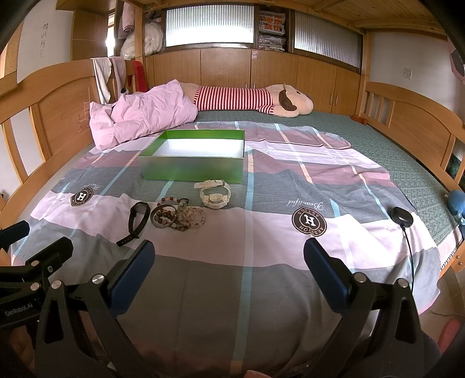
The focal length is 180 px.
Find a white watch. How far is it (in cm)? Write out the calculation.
Pixel: (217, 200)
Opposite edges: (209, 180), (217, 209)
Size in the image = √((217 - 209)² + (209 - 180)²) = 30 px
Real size ≈ 6.2 cm
Distance from the camera = focal length × real size / size in the image = 180 × 6.2 / 30 = 37.2 cm
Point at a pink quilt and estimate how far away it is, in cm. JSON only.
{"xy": [141, 114], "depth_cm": 69.0}
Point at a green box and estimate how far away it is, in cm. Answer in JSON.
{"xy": [210, 159], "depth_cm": 40.7}
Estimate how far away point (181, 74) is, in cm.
114.3
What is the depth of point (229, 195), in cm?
37.2
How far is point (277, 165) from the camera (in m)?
0.495
